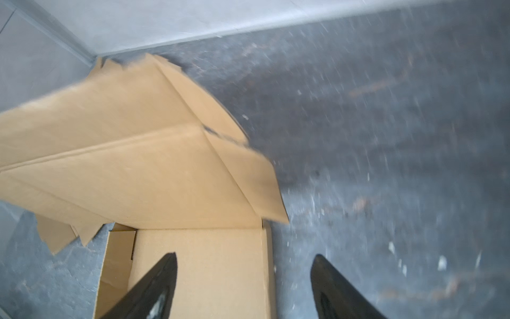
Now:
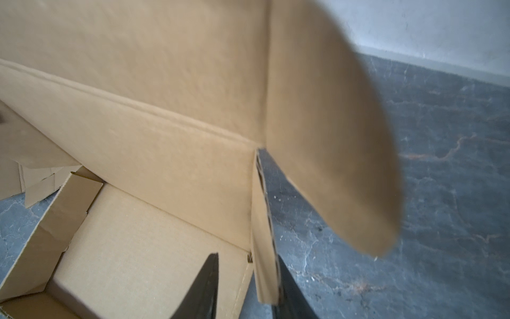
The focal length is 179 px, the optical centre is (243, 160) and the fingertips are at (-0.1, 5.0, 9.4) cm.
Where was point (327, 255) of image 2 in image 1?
[329, 190]
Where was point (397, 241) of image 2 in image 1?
[381, 157]
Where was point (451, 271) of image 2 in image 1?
[431, 164]
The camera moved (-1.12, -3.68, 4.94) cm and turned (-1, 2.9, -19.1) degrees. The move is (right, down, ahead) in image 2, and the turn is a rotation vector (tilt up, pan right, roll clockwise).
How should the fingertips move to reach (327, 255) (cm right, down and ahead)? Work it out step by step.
Match in image 1: (329, 190)
Lens distortion: small, but non-square pixels can throw off triangulation
Depth by eye: about 22.5 cm
Right of the camera: about 10.6 cm
Down from the camera: about 11.3 cm
Offset = (right, down, depth) - fingertips = (10.6, 11.3, 22.5) - (-0.1, 5.0, 9.4) = (10.7, 6.3, 13.1) cm
Would the fingertips close on that exact spot? no
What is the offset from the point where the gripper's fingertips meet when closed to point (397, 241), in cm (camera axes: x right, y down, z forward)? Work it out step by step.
Match in image 1: (381, 157)
Lens distortion: small, but non-square pixels can throw off triangulation
Depth by eye: about 21.8 cm
Right of the camera: about 18.8 cm
Down from the camera: about 9.3 cm
Offset = (right, down, depth) - fingertips = (18.8, 9.3, 21.8) - (-0.1, 5.0, 9.4) = (18.9, 4.3, 12.4) cm
Would the fingertips close on that exact spot? no
